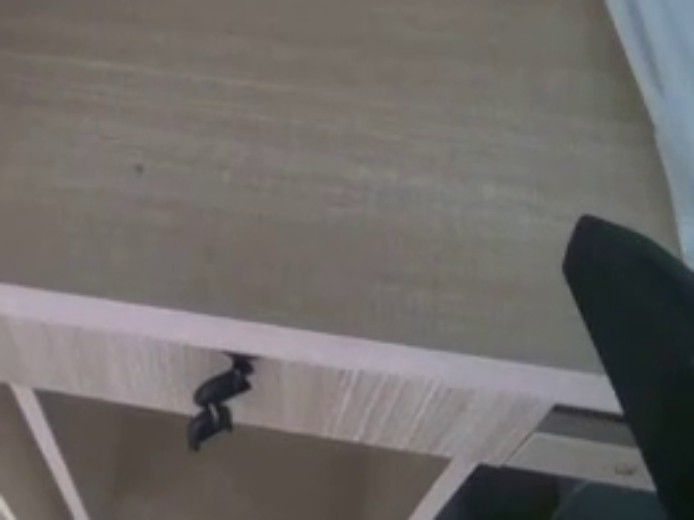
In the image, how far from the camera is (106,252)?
30.1 centimetres

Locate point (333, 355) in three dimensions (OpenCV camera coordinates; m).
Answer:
(-0.006, 0.034, 0.309)

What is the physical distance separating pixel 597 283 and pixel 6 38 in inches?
11.94

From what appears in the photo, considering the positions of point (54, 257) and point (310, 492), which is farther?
point (310, 492)

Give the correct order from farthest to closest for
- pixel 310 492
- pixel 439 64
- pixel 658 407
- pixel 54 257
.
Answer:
pixel 310 492 → pixel 439 64 → pixel 54 257 → pixel 658 407

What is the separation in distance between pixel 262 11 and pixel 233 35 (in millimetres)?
20

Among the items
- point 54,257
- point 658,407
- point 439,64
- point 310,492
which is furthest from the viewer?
point 310,492

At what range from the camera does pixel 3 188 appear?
0.31 meters

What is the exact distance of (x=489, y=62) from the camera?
382mm

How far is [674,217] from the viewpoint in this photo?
34.9cm

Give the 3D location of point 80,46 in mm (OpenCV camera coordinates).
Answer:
(-114, -92, 354)

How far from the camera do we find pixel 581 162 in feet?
1.18

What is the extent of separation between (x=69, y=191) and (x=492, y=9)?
0.20 m

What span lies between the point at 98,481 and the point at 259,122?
431 millimetres

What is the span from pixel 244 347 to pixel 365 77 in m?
0.13

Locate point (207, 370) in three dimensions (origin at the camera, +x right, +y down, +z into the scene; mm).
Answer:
(-59, 46, 350)

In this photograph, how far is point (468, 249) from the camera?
1.075 feet

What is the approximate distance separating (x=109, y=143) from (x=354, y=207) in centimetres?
9.9

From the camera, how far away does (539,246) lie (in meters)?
0.33

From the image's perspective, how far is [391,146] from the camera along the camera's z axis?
13.73 inches

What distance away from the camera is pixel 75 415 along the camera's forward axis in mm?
555

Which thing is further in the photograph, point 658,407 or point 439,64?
point 439,64

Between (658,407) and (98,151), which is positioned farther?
(98,151)
